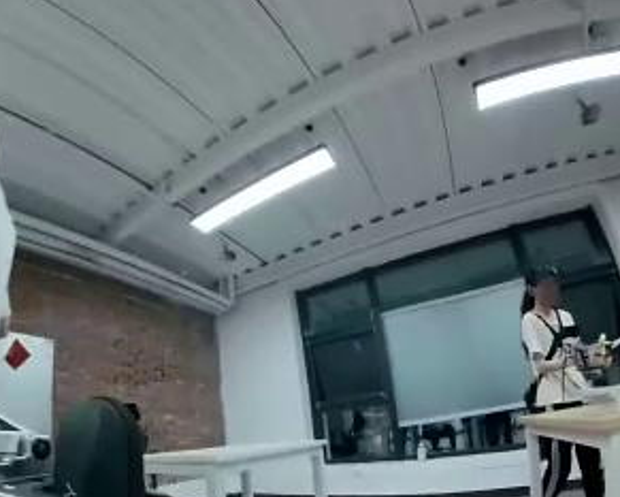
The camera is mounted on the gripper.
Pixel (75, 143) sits 2.105 meters from the camera.
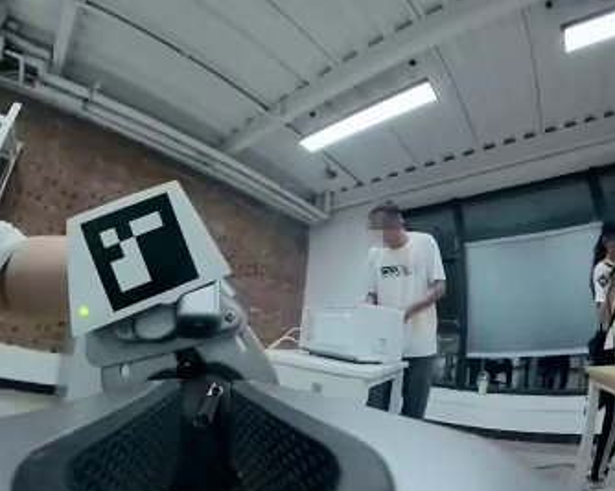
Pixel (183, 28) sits 1.688 meters from the camera.
